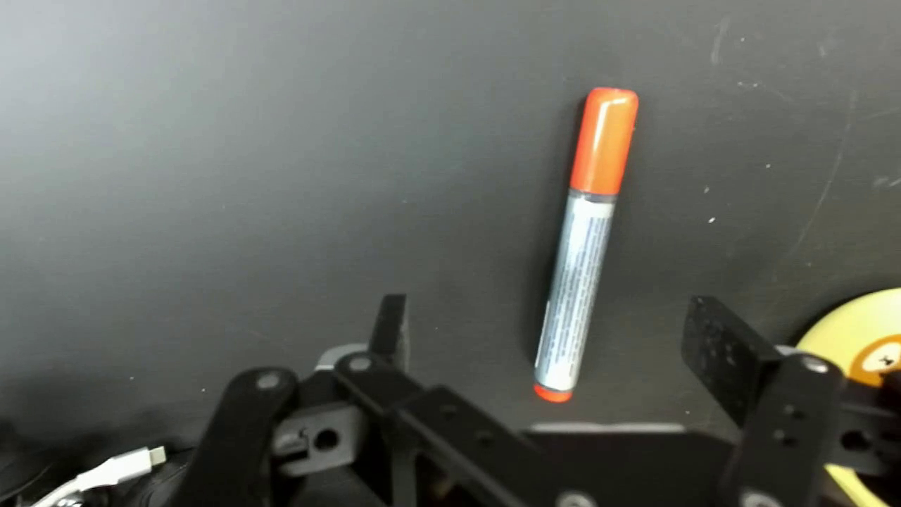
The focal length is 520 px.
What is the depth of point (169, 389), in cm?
24.4
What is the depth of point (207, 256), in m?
0.22
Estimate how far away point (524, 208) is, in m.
0.21
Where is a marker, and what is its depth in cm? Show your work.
Position in the image: (583, 246)
Opposite edges: (552, 402), (614, 89)
Span in the image = sqrt((614 - 552)**2 + (402 - 89)**2) = 319 px
True span ~ 13.0 cm
Distance from the camera = focal length * true span / span in the image = 520 * 13.0 / 319 = 21.2 cm
